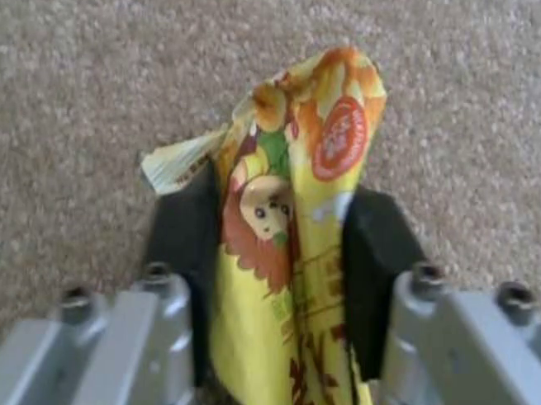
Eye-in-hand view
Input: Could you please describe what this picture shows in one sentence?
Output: A gripper with two dark-padded fingers is positioned around a crumpled, colourful snack wrapper with a cartoon character on it, above a carpet-like surface.
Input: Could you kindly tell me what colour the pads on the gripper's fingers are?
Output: The pads on the gripper's fingers are black.
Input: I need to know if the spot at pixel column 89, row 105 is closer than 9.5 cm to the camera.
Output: No
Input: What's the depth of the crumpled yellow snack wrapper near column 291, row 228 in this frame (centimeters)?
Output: Approximately 10.9 cm
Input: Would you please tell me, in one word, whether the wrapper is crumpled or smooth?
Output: Crumpled
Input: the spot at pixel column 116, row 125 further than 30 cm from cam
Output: No
